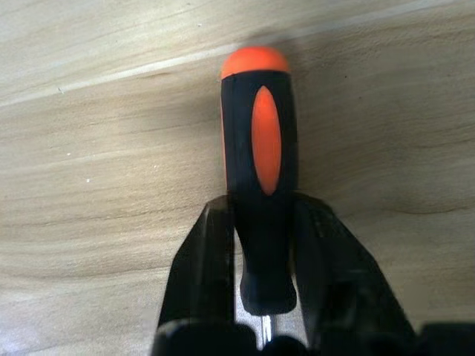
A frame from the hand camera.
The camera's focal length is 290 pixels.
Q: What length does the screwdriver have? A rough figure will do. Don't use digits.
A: Three inches
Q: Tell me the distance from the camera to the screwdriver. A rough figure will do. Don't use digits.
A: Four inches
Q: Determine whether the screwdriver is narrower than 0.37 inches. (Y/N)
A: N
